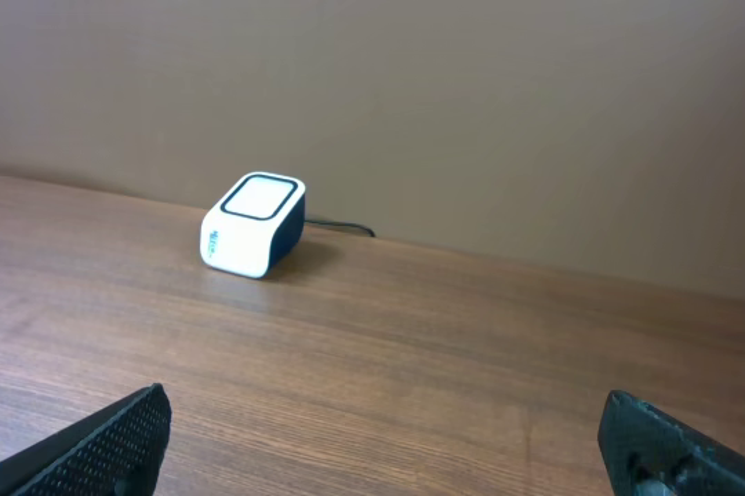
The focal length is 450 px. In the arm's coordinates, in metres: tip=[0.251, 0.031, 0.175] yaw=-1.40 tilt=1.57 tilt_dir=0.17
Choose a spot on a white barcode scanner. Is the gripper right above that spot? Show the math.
White barcode scanner: at (253, 225)
Where the gripper would land: below the picture
Gap right in the picture ≈ -0.135 m
Gap up in the picture ≈ 0.388 m
Picture right, in the arm's axes = (cos(yaw), sin(yaw)) = (cos(-1.40), sin(-1.40)) = (0.170, -0.985)
Picture up, in the arm's axes = (-sin(yaw), cos(yaw)) = (0.985, 0.170)
Move = gap right × picture right + gap up × picture up = -0.135 × (0.170, -0.985) + 0.388 × (0.985, 0.170) = (0.359, 0.199) m
Goal = tip + move = (0.251, 0.031) + (0.359, 0.199) = (0.610, 0.230) m
Distance to move = √(0.359² + 0.199²) = 0.410 m
Lined up (within 0.02 m)? 0.410 ≥ 0.02, so no
